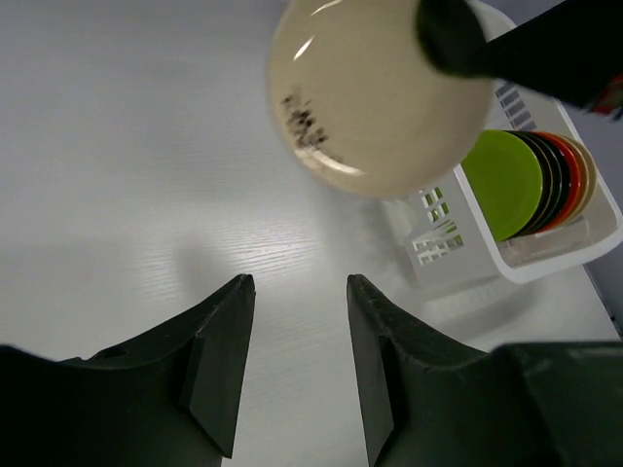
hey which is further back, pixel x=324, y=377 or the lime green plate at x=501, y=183 lime green plate at x=501, y=183
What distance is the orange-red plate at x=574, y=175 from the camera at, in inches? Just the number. 19.3
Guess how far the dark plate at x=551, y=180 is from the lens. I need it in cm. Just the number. 45.7
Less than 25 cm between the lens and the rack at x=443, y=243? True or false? false
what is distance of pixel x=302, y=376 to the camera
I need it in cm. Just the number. 38.1
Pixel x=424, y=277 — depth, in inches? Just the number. 18.6
